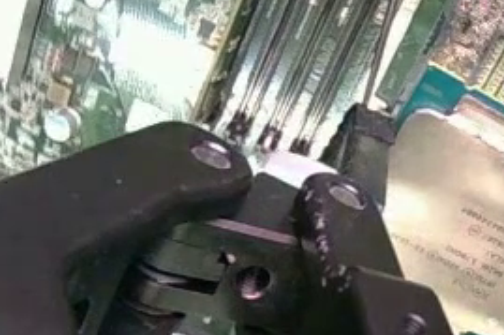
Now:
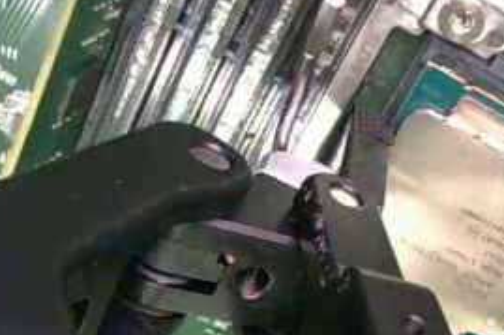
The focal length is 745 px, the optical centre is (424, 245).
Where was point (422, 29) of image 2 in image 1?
out of view
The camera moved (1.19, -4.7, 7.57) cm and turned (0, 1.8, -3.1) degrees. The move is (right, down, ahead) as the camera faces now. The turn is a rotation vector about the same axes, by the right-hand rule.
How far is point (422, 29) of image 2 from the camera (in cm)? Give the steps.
Same point in image 1: out of view, so can't triangulate
Depth by eye ~ 14.2 cm
